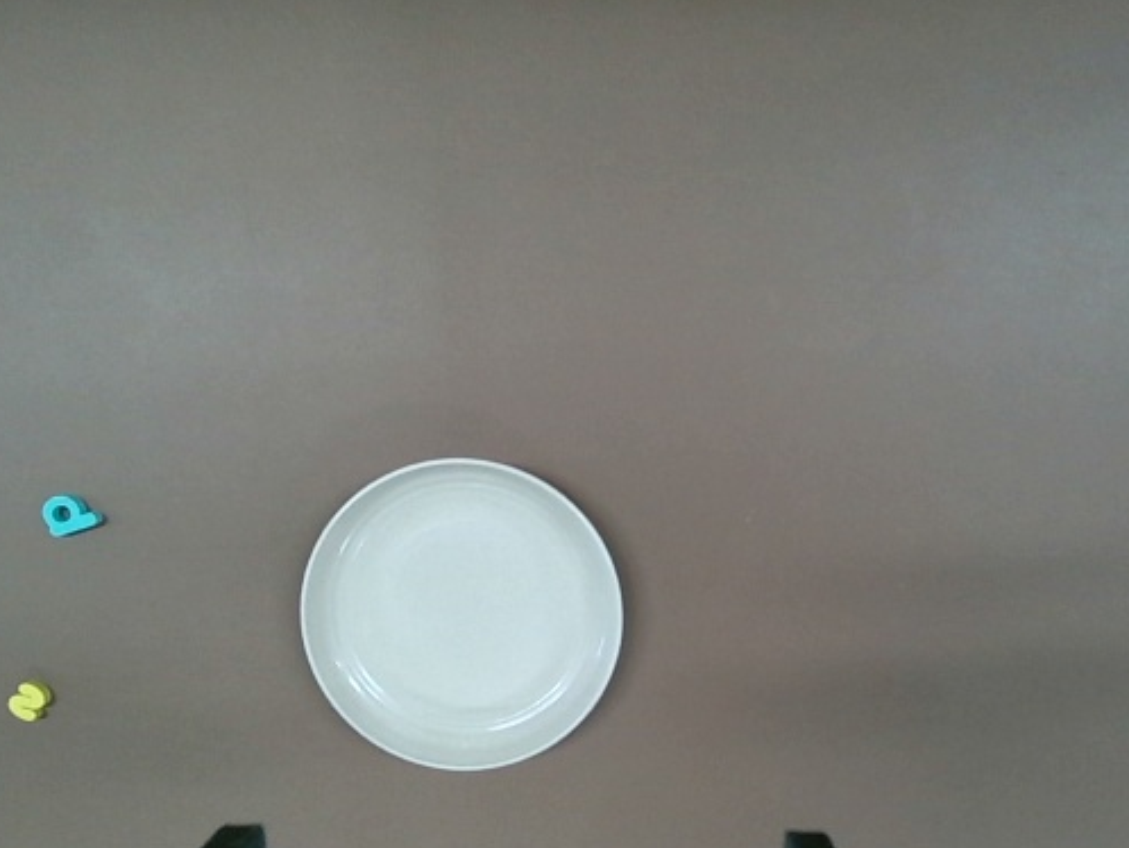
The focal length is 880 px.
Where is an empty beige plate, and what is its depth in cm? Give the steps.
Position in the image: (461, 615)
Endpoints: (300, 614), (624, 614)
Span in pixels = 624 − 300 = 324 px
True span ≈ 20.1 cm
Depth = focal length × true span ÷ span in pixels = 880 × 20.1 ÷ 324 = 54.6 cm
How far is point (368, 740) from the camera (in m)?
0.58
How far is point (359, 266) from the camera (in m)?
0.53
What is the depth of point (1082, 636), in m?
0.56
